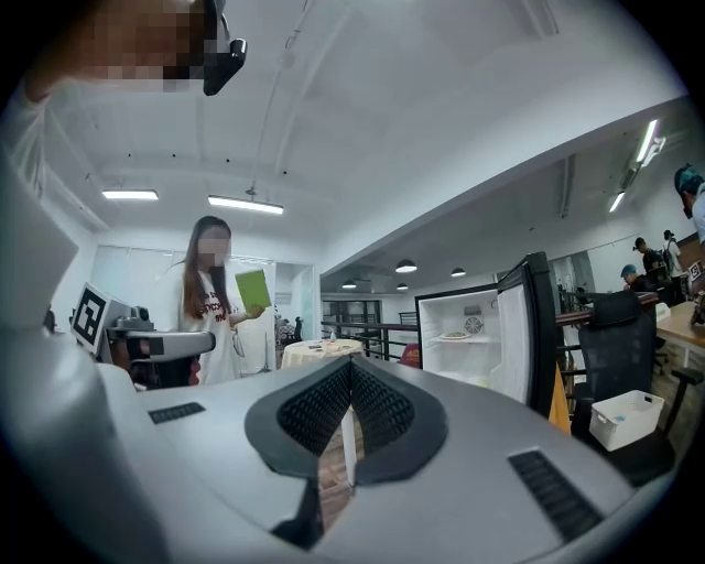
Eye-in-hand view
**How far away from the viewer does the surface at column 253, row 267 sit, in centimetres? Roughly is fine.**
340

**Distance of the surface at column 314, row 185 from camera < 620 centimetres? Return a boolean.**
True

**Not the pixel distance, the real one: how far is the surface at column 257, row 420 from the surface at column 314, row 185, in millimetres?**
3760

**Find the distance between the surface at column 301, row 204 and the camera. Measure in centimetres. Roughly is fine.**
354

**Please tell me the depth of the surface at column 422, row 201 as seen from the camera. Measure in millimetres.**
1687

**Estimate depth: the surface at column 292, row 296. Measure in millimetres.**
4723

